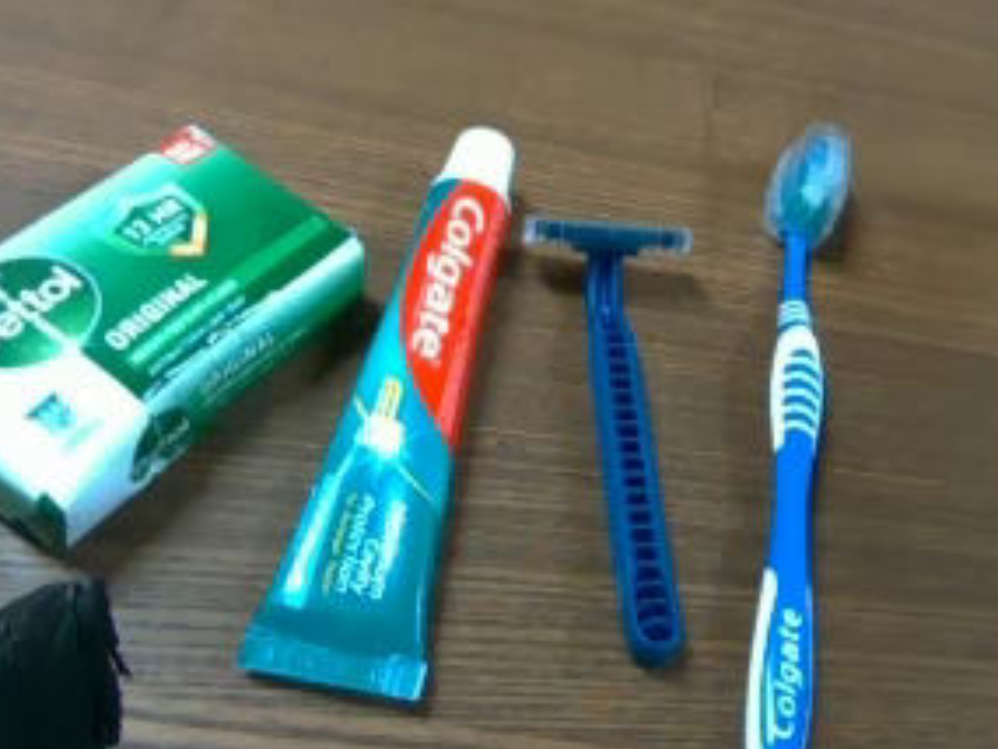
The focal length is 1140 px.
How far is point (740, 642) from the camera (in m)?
0.25
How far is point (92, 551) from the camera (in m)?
0.22
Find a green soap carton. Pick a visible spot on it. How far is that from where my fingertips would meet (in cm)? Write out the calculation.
Where the fingertips would meet: at (656, 639), depth: about 9.5 cm
Green soap carton: at (47, 372), depth: about 21.3 cm
Ahead = object depth - fingertip depth = 21.3 - 9.5 = 11.8 cm
Right of the fingertips: about -11.6 cm
Down from the fingertips: about -0.8 cm
Total distance = sqrt(ahead^2 + right^2 + down^2) = sqrt(11.8^2 + (-11.6)^2 + (-0.8)^2) = 16.6 cm
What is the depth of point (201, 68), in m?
0.32
